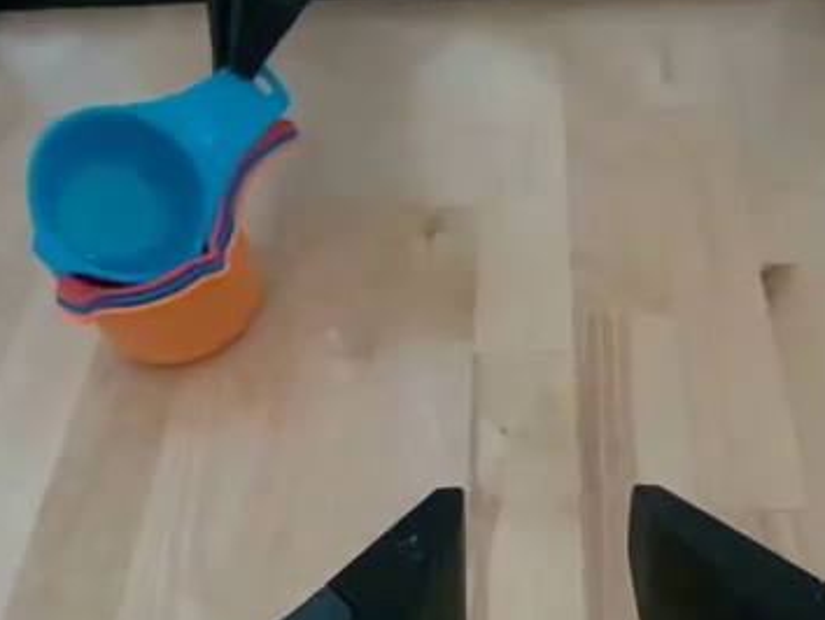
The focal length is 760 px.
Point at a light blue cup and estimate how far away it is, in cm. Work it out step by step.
Pixel: (134, 161)
Endpoints: (143, 103), (185, 263)
Span in the image = √((185 − 143)² + (263 − 103)²) = 165 px
True span ≈ 6.8 cm
Distance from the camera = focal length × true span ÷ span in the image = 760 × 6.8 ÷ 165 = 31.3 cm
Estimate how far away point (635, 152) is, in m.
0.42
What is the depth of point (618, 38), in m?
0.47
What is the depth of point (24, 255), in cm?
40.7
